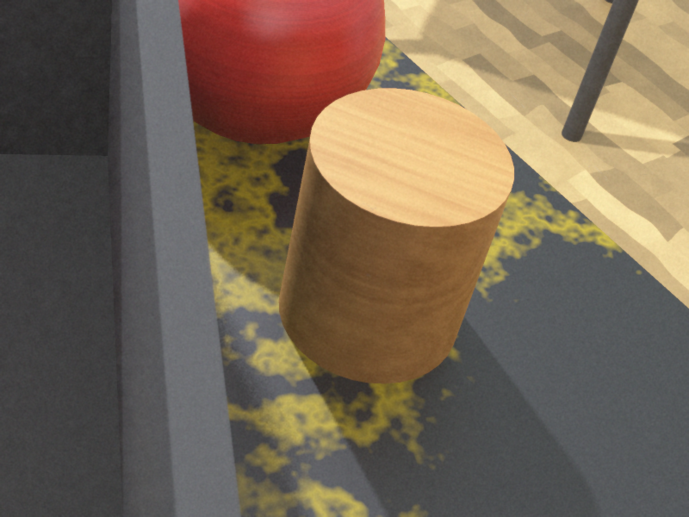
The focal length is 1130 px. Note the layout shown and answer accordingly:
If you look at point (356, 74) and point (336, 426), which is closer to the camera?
point (336, 426)

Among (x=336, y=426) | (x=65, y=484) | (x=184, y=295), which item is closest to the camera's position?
(x=184, y=295)

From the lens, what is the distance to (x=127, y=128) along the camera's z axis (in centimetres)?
23.1

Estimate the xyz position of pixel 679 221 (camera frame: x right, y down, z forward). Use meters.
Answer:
(0.422, -0.046, 1.428)

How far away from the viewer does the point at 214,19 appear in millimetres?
316

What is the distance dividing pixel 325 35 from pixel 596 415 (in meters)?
0.130

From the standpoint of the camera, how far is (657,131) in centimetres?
155.5

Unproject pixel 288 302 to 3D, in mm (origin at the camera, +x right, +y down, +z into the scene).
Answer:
(-15, 12, 307)

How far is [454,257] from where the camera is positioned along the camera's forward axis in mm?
274

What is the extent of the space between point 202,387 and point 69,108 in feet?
0.668

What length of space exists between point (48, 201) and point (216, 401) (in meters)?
0.199

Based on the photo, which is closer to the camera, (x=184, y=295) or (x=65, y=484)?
(x=184, y=295)

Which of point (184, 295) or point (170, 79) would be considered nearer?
point (184, 295)

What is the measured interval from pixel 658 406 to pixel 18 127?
0.201 metres

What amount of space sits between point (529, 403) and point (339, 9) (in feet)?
0.403

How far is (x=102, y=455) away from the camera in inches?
10.69

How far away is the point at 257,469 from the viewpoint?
0.918 ft

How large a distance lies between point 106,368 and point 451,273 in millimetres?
91

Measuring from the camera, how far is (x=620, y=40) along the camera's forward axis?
54.92 inches

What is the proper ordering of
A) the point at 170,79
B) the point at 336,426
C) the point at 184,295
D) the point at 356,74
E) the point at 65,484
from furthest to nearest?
the point at 356,74 → the point at 336,426 → the point at 65,484 → the point at 170,79 → the point at 184,295

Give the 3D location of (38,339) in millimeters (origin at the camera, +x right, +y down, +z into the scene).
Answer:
(-79, 21, 292)

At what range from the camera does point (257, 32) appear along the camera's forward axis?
31.6 centimetres

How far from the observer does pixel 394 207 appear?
0.872 feet
